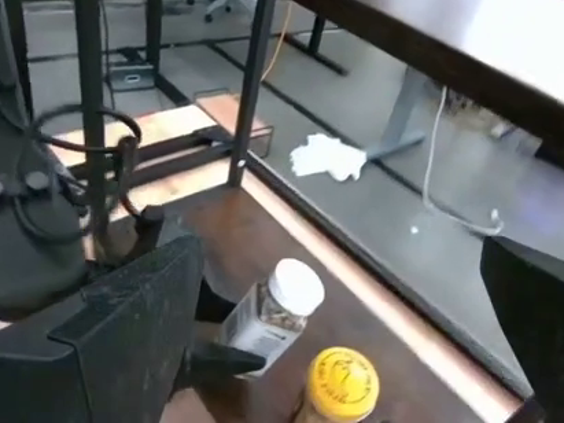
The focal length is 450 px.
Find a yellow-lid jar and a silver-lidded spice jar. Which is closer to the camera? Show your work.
Yellow-lid jar: at (341, 394), depth ≈ 29.2 cm
Silver-lidded spice jar: at (264, 324), depth ≈ 32.6 cm
Depths: 29.2 < 32.6
Closer: yellow-lid jar
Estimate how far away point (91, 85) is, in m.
0.40
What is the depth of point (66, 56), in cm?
263.4
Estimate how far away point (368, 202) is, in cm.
217.4
